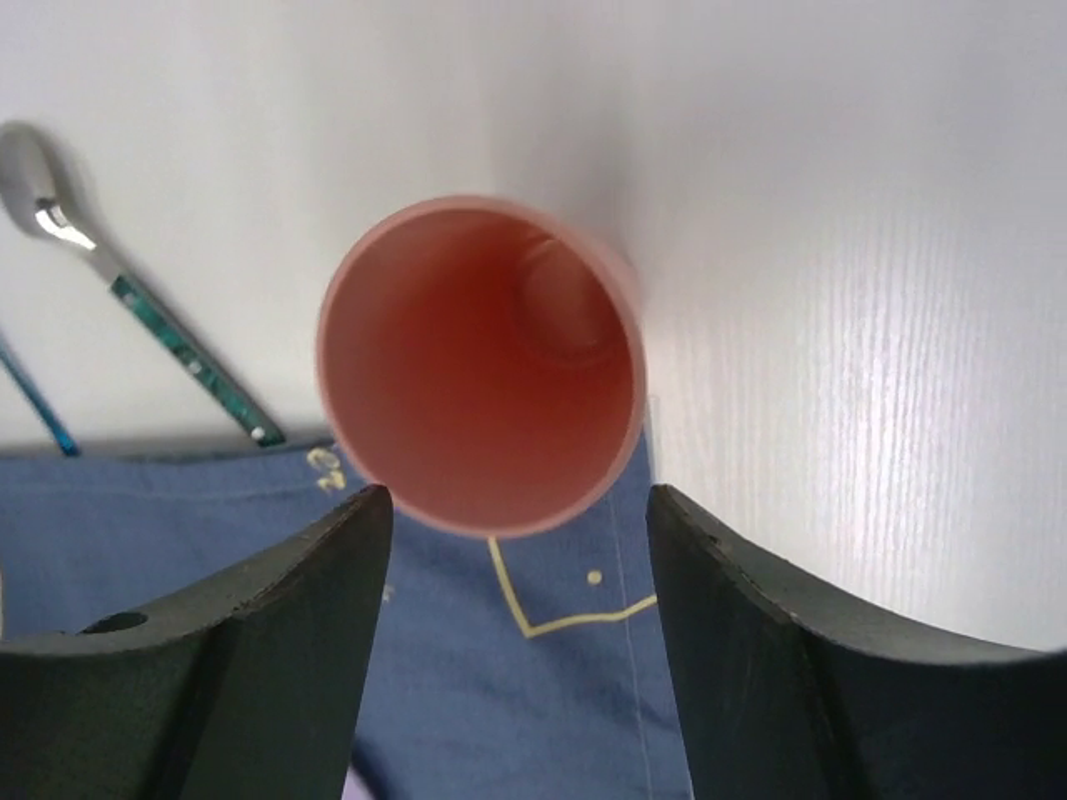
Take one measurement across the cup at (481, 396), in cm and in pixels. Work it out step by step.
Real span ≈ 9.0 cm
Endpoints: (481, 197), (481, 535)
Span in pixels = 535 - 197 = 338 px
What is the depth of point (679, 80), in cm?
24.3
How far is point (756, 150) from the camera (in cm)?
24.3
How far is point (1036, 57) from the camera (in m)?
0.21
